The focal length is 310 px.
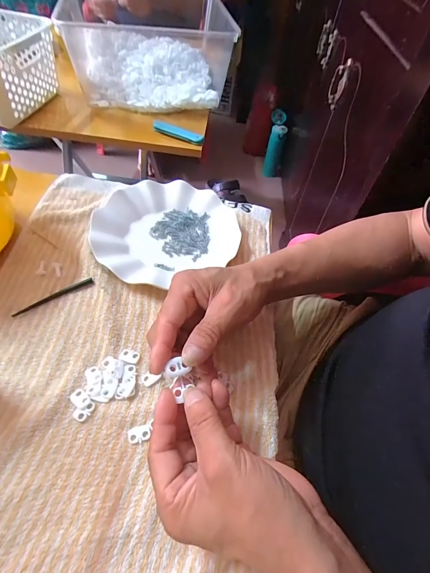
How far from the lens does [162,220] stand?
42.3 centimetres

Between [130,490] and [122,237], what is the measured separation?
27.4cm

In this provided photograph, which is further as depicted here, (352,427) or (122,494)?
(352,427)

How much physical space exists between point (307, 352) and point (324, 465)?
0.457ft

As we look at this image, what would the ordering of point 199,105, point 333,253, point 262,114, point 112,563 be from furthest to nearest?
point 262,114
point 199,105
point 333,253
point 112,563

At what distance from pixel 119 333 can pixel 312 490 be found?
0.720 feet

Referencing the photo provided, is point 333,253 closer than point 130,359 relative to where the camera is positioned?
No

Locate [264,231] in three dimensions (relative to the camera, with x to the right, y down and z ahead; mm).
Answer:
(70, -79, 439)

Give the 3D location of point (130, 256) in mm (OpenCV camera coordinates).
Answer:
(-103, -37, 376)

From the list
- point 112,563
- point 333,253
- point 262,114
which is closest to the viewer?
point 112,563

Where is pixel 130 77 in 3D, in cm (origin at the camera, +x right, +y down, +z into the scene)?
(-17.6, -43.5, 63.9)

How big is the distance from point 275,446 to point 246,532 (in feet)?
0.360

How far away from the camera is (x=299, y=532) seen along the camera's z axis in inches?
6.79

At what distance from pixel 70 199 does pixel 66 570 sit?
1.328ft

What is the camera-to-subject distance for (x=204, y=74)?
0.675 m

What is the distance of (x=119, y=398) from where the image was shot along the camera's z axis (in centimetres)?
28.2

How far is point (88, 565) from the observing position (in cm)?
21.6

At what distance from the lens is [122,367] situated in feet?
0.974

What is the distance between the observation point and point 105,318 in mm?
327

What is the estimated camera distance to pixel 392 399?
26.1cm

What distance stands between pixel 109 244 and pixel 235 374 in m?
0.214

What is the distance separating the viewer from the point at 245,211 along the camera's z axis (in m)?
0.458

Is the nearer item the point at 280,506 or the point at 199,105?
the point at 280,506
